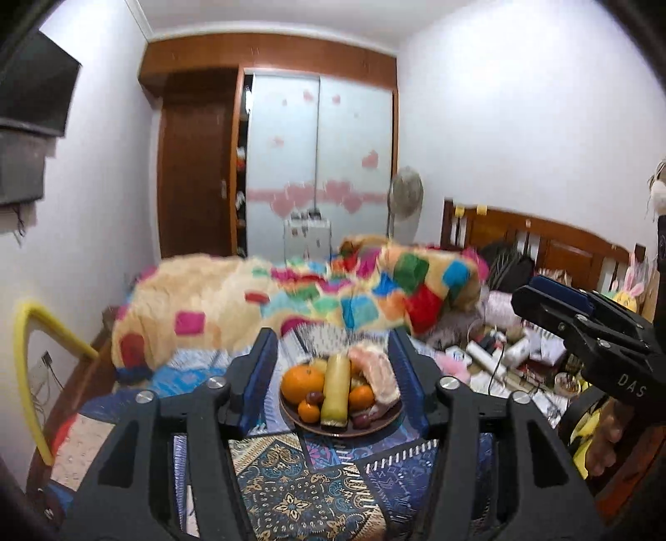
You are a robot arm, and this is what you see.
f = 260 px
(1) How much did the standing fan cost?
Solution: I can't tell the fan's price from a photo.
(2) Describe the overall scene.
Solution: This is a bedroom with a patchwork-style cover and a colorful blanket spread over the bed, and a plate of mixed food in front of the gripper. Assorted clutter is piled on the right near a wooden headboard. A white wardrobe with pink hearts and a fan stand in the background.
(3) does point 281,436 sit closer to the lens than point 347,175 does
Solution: Yes
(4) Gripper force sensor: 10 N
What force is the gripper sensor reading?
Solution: 10 N
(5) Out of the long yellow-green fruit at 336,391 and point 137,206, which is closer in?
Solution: The long yellow-green fruit at 336,391
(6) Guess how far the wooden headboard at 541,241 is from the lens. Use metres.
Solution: 1.05 meters
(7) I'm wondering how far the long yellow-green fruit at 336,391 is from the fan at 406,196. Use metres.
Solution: 1.85 meters
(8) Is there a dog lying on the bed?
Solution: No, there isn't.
